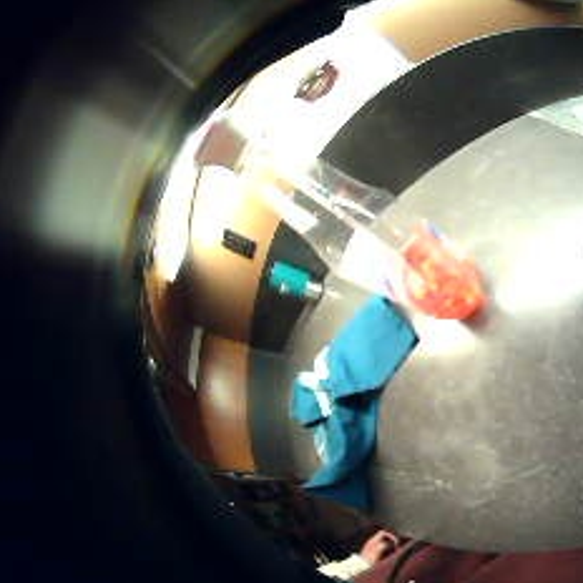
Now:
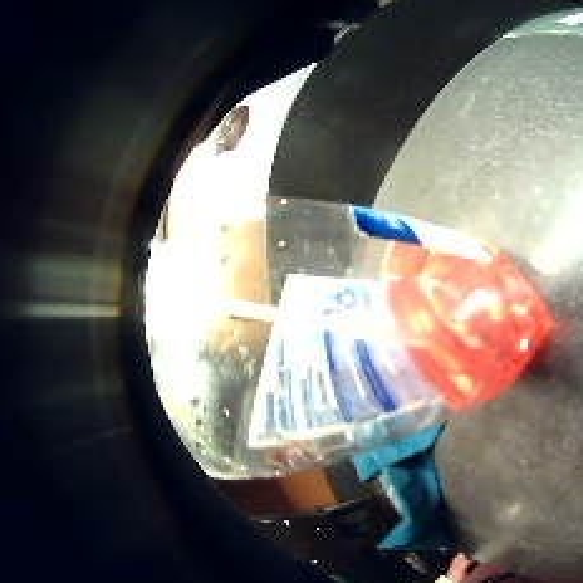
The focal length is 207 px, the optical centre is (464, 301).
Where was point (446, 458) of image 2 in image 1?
[391, 396]
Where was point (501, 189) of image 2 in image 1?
[480, 230]
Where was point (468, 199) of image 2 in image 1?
[460, 230]
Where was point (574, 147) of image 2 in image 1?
[524, 217]
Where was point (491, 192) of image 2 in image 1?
[474, 230]
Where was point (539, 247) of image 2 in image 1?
[488, 262]
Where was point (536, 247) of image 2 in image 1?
[487, 261]
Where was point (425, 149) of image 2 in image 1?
[445, 186]
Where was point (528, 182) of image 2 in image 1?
[495, 229]
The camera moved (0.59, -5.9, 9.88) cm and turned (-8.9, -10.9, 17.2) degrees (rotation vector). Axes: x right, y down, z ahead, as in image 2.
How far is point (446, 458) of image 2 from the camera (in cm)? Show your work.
Same point in image 1: (391, 396)
Lens distortion: too large to triangulate
Depth ~ 16.8 cm
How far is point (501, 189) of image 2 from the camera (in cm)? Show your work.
Same point in image 1: (480, 230)
Lens distortion: too large to triangulate
Depth ~ 12.8 cm
